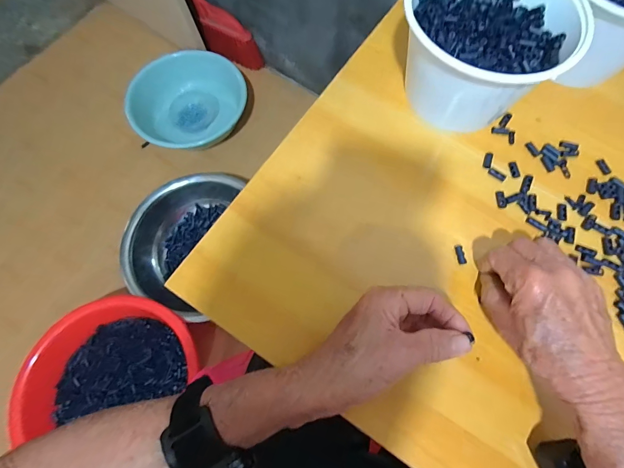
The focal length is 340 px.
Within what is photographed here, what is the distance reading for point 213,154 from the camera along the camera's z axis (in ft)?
3.14

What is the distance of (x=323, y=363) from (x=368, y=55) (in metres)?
0.36

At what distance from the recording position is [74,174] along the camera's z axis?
0.90 m

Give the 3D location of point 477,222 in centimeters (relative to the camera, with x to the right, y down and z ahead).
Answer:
(17.5, -1.3, 35.0)

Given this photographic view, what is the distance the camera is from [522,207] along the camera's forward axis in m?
0.35

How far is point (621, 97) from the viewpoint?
0.39 meters

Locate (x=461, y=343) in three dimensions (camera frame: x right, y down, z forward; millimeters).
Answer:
(113, 81, 256)

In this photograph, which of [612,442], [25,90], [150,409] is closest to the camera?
[612,442]

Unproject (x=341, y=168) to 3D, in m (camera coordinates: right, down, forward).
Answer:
(0.034, -0.073, 0.373)

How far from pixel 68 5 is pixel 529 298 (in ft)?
5.11

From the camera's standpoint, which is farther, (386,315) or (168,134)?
(168,134)

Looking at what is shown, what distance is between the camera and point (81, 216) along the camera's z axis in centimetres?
93.3

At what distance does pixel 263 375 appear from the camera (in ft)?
0.83

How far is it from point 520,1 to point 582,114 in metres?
0.15

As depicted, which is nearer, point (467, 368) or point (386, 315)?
point (386, 315)

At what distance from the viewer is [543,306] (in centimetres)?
24.1

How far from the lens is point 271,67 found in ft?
3.27

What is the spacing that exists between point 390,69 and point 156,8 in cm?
108.2

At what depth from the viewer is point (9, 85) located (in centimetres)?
85.2

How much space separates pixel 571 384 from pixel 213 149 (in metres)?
0.92

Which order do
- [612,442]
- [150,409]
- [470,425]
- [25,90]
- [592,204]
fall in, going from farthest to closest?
[25,90]
[592,204]
[470,425]
[150,409]
[612,442]

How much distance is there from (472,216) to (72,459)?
15.00 inches

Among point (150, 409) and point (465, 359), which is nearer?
point (150, 409)
